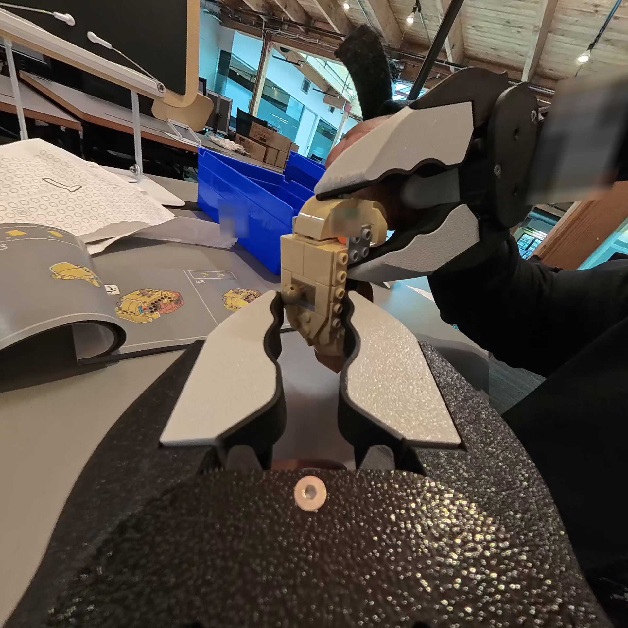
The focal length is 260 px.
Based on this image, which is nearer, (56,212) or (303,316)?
(303,316)

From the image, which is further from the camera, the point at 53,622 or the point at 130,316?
the point at 130,316

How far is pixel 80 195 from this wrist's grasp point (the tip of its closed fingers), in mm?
317

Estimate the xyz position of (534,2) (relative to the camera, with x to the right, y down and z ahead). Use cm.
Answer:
(260.4, -368.2, 311.0)

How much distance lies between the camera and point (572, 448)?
0.21 meters

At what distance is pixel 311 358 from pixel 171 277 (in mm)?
177

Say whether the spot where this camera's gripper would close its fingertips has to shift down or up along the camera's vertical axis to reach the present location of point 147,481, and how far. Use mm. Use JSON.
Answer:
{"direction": "down", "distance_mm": 45}

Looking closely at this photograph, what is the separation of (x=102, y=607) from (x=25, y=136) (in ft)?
1.91

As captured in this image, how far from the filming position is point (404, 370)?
8.0 centimetres

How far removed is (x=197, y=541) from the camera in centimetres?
4.3

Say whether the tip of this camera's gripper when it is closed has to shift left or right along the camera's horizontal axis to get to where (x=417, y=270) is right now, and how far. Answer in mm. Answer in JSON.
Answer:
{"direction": "right", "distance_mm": 55}

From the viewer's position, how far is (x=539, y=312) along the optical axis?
30.8 centimetres

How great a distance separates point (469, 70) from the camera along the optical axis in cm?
12.5

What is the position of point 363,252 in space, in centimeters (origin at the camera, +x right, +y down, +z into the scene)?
(2.4, -2.9, 12.4)

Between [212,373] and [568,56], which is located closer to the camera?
[212,373]

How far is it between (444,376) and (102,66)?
597 mm

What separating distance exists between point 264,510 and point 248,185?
16.74 inches

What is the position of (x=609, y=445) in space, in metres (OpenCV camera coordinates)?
(0.217, 0.097, 0.193)

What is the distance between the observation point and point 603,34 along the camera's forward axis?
3.14m

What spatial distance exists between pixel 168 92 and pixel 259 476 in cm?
64.8

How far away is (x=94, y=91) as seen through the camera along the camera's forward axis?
173.4 cm

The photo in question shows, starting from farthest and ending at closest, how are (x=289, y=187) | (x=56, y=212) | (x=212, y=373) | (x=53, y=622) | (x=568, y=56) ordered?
(x=568, y=56), (x=289, y=187), (x=56, y=212), (x=212, y=373), (x=53, y=622)

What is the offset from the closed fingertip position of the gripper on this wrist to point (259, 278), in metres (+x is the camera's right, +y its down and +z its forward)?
(-0.077, -0.039, 0.229)

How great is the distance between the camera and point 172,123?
5.249 ft

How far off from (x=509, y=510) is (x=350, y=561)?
3.3cm

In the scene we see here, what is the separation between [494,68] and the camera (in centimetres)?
440.9

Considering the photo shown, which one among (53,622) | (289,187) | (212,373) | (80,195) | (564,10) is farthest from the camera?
(564,10)
